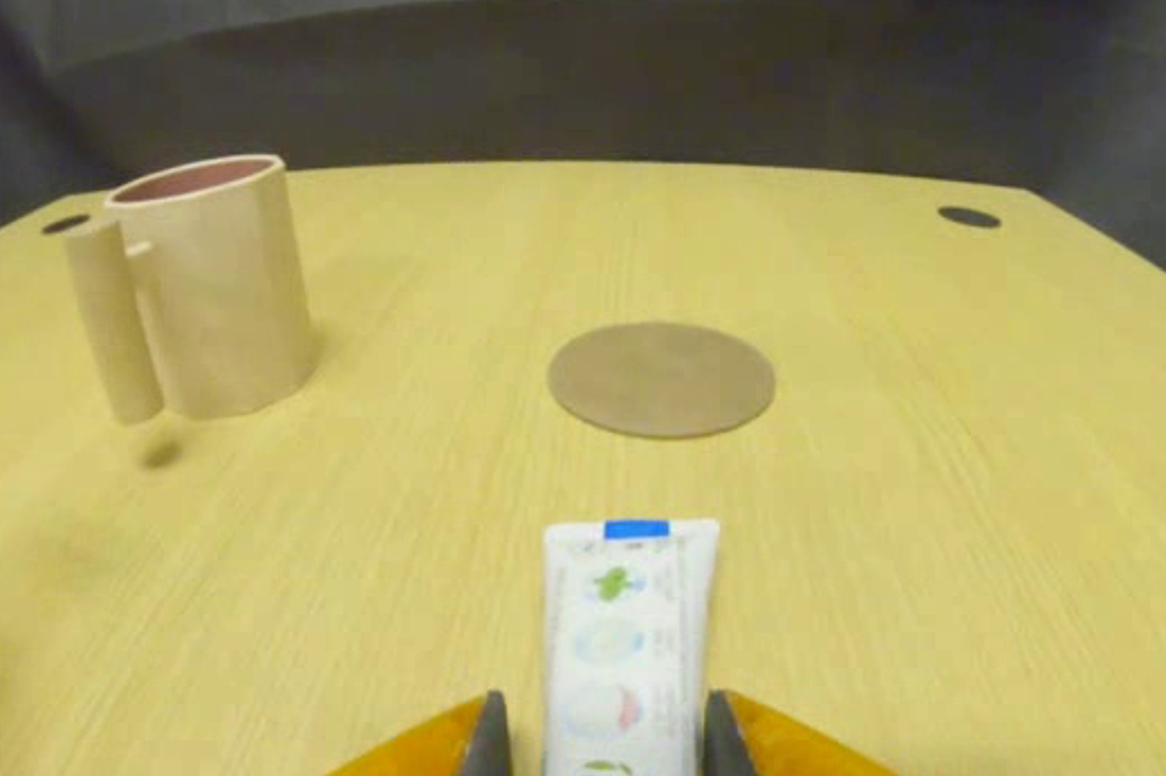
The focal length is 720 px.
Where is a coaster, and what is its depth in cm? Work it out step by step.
Location: (660, 377)
Opposite edges: (548, 381), (774, 381)
Span in pixels = 774 - 548 = 226 px
Real span ≈ 9.4 cm
Depth = focal length · real span / span in pixels = 720 · 9.4 / 226 = 29.9 cm
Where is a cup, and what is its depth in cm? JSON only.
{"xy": [211, 285], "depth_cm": 23.7}
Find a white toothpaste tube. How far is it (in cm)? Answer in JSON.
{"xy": [624, 633], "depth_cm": 16.3}
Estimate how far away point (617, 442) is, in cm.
25.4
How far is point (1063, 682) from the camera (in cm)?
15.1
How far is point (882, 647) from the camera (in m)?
0.17
